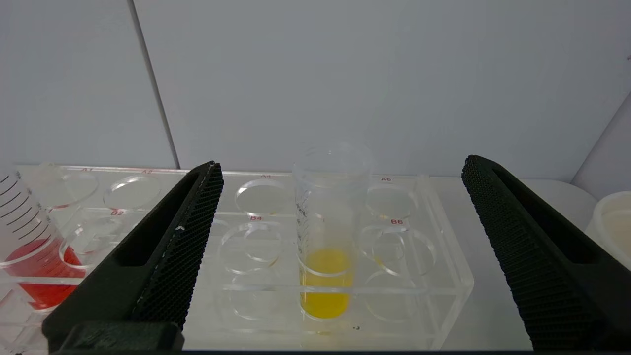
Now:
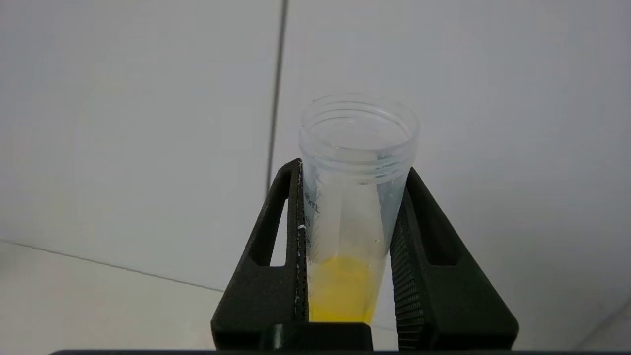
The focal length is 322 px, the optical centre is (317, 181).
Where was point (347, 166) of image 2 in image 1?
moved
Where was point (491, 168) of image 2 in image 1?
out of view
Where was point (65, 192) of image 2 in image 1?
out of view
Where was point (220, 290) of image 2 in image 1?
[121, 166]
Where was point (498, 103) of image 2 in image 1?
out of view
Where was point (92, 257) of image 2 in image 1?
out of view
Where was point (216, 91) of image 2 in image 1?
out of view
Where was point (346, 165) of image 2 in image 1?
moved
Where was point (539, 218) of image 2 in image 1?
out of view
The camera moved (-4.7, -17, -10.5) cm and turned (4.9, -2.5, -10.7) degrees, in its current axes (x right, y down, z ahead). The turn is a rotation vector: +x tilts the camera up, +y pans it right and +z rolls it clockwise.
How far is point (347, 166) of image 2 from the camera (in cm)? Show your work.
In image 1: it moved, so can't triangulate
Depth ≈ 8.8 cm
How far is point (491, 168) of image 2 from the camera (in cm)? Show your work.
In image 1: out of view, so can't triangulate
Depth ≈ 28.0 cm
